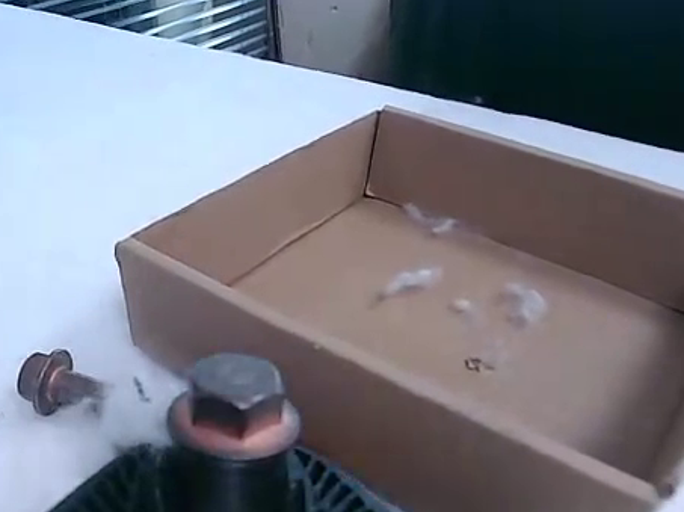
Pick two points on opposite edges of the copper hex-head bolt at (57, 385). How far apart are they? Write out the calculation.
Actual size ≈ 2.1 cm
Endpoints: (27, 358), (75, 402)
Apparent size = sqrt((75 - 27)^2 + (402 - 358)^2) = 65 px
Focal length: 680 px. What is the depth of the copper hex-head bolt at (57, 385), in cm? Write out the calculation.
Distance = focal length * actual size / apparent size = 680 * 2.1 / 65 = 22.0 cm
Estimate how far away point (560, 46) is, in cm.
50.8
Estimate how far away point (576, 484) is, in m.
0.15
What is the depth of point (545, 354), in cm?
23.7
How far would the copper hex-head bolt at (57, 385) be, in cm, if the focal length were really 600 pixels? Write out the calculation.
Distance = focal length * actual size / apparent size = 600 * 2.1 / 65 = 19.4 cm
